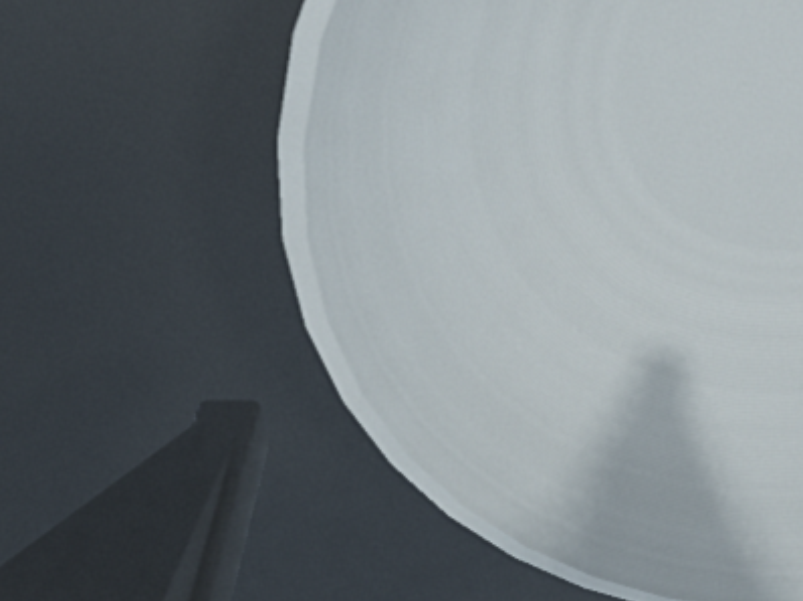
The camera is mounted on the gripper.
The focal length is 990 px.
the bowl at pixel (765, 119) fingertip range ... 7 cm.
forward gap from the fingertips along the gripper's pointing direction to the spot at pixel (63, 428) ... 6 cm.
